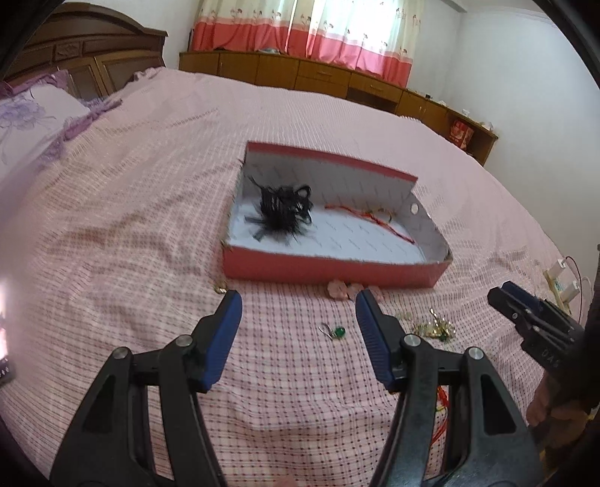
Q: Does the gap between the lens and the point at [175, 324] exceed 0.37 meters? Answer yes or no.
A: No
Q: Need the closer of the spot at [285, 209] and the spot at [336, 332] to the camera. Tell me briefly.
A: The spot at [336, 332], I think.
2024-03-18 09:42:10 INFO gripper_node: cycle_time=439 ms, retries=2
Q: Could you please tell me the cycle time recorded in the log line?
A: 439 ms
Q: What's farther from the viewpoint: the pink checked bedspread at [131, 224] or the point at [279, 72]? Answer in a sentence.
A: The point at [279, 72] is farther.
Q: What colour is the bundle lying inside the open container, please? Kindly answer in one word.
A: Black
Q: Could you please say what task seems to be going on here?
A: Sorting small accessories into a box
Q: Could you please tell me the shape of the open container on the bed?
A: Rectangular
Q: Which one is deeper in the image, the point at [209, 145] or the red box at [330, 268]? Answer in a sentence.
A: The point at [209, 145] lies farther out.
